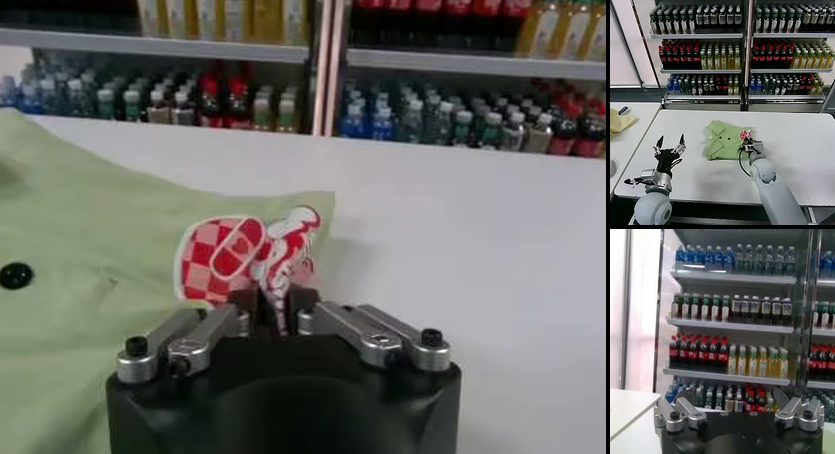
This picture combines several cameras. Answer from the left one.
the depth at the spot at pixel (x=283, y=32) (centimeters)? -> Maybe 114.6 cm.
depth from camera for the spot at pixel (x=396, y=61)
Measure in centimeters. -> I'd say 114.2 cm.
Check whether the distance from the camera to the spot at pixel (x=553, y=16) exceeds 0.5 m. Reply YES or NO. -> YES
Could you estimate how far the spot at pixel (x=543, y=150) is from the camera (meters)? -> The camera is 1.264 m from the spot at pixel (x=543, y=150).
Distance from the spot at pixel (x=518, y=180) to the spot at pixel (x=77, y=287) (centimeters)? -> Roughly 32.6 cm.
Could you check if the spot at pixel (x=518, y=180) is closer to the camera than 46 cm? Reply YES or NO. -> YES
